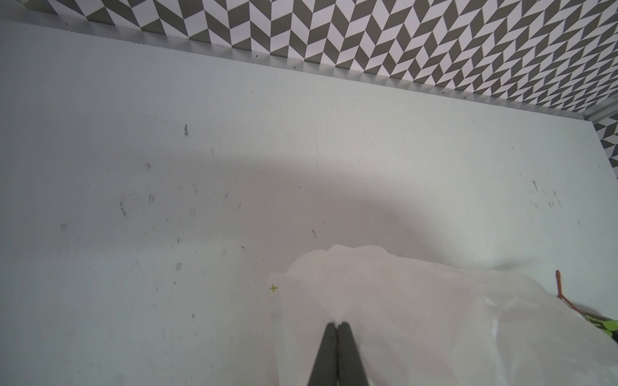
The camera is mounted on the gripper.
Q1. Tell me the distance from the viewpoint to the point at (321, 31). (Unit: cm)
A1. I'd say 28.4 centimetres.

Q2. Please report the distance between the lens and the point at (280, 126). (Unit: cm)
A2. Roughly 27.2 centimetres from the viewpoint.

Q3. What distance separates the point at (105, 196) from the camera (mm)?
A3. That's 196 millimetres.

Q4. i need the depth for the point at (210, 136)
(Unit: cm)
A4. Its depth is about 24.0 centimetres.

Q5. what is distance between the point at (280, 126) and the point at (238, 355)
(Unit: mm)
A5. Estimated: 234 millimetres.

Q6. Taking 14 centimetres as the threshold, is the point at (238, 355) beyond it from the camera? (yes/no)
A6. Yes.

